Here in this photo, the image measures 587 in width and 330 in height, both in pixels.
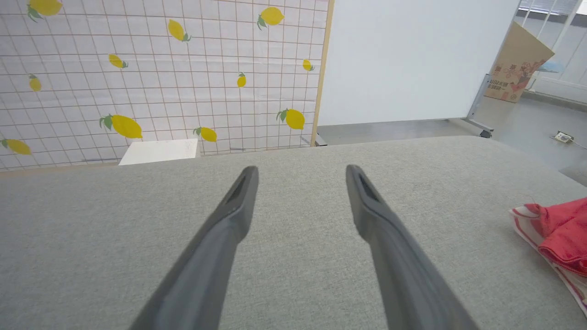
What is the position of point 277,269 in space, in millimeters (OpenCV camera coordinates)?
(-13, 102, 197)

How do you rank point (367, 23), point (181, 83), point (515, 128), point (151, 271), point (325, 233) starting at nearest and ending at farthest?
point (151, 271) → point (325, 233) → point (181, 83) → point (367, 23) → point (515, 128)

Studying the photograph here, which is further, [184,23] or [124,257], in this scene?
[184,23]

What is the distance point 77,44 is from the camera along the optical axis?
0.585m

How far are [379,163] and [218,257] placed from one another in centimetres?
34.7

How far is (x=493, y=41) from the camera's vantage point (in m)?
1.221

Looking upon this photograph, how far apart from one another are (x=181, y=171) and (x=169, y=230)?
0.112 m

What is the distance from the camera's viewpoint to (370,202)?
8.2 cm

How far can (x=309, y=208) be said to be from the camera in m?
0.265

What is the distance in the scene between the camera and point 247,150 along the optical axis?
90.4 cm

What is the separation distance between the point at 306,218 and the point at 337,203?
0.159ft

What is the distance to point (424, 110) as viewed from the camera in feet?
4.413

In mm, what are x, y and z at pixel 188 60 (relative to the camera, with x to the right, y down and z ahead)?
(-323, -298, 690)

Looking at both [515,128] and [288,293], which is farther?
[515,128]

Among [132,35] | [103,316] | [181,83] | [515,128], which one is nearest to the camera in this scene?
[103,316]

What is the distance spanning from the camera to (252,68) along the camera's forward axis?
757 mm

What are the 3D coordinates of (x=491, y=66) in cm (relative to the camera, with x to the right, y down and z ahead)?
(122.4, -54.8, 131.7)

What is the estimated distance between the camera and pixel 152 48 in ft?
2.116

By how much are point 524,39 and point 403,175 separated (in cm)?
286.6

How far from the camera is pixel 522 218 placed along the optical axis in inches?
9.83

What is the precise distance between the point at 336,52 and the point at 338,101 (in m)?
0.232

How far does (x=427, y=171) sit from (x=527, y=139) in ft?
5.891

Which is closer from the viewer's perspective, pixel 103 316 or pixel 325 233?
pixel 103 316
